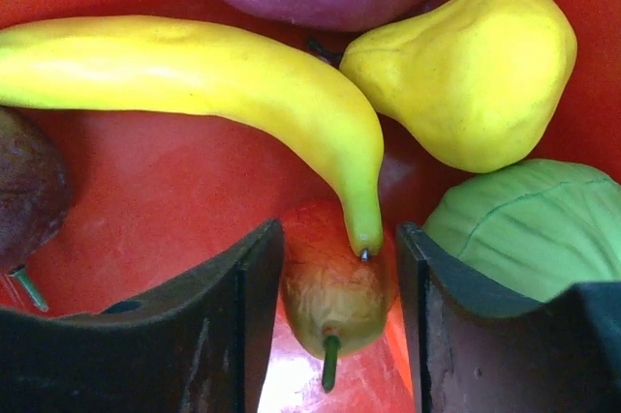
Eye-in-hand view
How far must the end effector move forward until its tips are level with the banana near (125, 62), in cm? Number only.
4.4
Sideways, where's the banana near (125, 62) compared to the fingertips, in cm? Number only. Use signs: + is right.
-7.5
